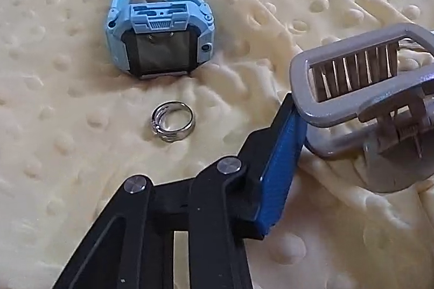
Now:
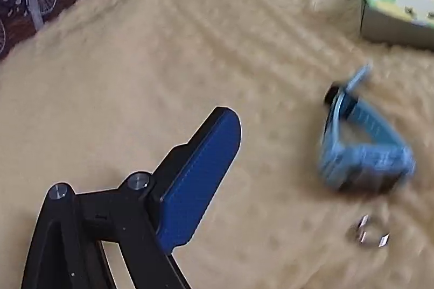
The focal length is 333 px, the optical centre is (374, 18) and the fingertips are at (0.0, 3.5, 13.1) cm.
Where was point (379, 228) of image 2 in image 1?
[185, 113]
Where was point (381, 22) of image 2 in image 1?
out of view
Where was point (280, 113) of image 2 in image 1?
[84, 7]
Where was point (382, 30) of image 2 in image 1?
out of view
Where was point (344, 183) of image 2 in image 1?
[131, 60]
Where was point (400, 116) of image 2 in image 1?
out of view
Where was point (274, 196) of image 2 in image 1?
[63, 93]
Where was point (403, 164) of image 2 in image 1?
[186, 17]
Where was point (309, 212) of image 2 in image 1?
[99, 105]
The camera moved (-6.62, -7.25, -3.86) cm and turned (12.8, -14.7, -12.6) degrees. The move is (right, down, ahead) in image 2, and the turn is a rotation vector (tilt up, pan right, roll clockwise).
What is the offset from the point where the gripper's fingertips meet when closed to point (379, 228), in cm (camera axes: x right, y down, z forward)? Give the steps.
Same point in image 1: (185, 113)
Lens distortion: too large to triangulate
Estimated depth ≈ 16.8 cm
Right of the camera ≈ 0.3 cm
Down from the camera ≈ 12.4 cm
From the fingertips = (right, down, depth) - fingertips = (0.3, 12.4, 16.8) - (0.0, 3.5, 13.1) = (0.3, 8.9, 3.7) cm
Is that point where the fingertips would close? no
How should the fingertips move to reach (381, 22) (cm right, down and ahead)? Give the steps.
Same point in image 1: out of view, so can't triangulate
Estimated depth ≈ 33.8 cm
Right of the camera = (x - centre x) × depth / focal length = (381 - 374) × 33.8 / 333 = 0.7 cm
Down from the camera = (y - centre y) × depth / focal length = (22 - 18) × 33.8 / 333 = 0.4 cm
From the fingertips = (right, down, depth) - fingertips = (0.7, 0.4, 33.8) - (0.0, 3.5, 13.1) = (0.7, -3.1, 20.7) cm
Is that point where the fingertips would close? no
